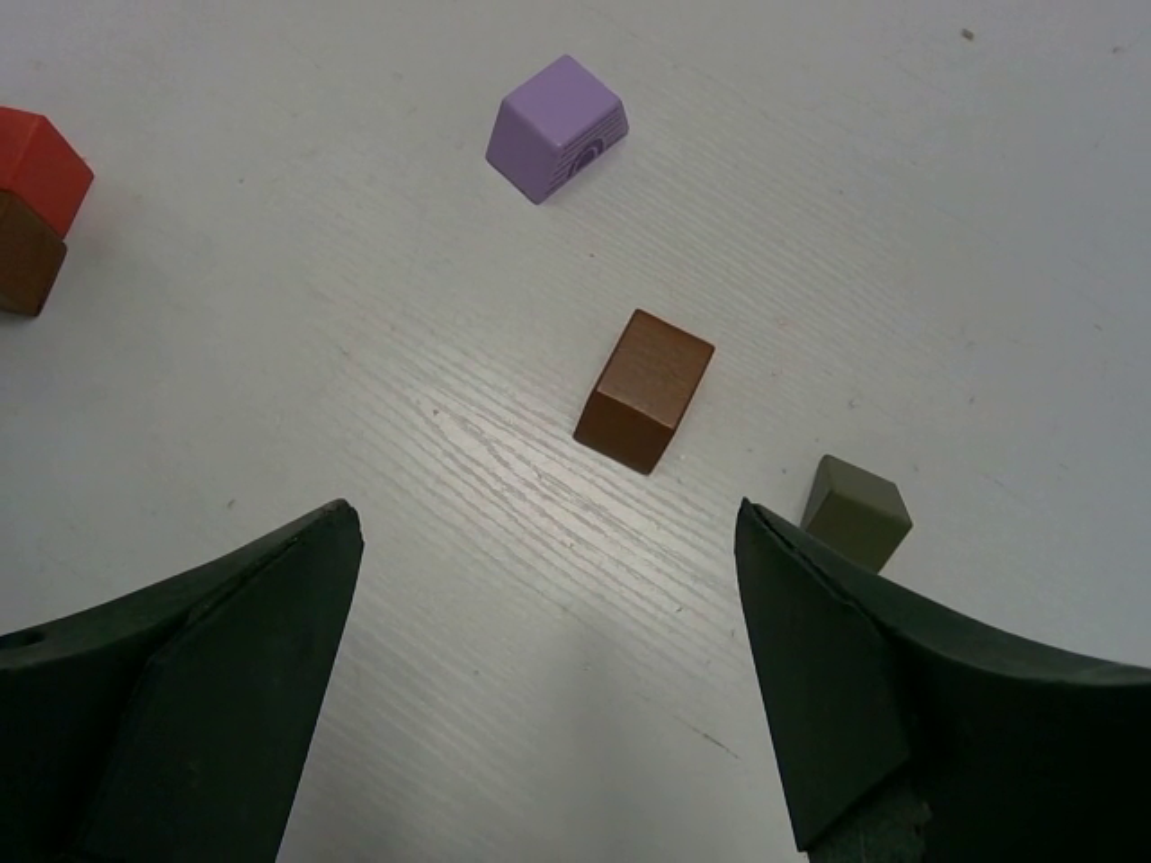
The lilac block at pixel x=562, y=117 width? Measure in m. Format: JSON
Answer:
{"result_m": 0.049}
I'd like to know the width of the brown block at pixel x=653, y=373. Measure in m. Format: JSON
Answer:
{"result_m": 0.029}
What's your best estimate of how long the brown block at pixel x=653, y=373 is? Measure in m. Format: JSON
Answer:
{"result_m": 0.049}
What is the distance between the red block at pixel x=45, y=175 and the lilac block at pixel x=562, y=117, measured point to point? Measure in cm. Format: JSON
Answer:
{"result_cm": 17.5}
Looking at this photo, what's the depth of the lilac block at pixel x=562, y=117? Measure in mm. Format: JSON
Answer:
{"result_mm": 253}
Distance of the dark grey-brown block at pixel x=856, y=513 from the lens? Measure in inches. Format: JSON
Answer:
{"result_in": 8.9}
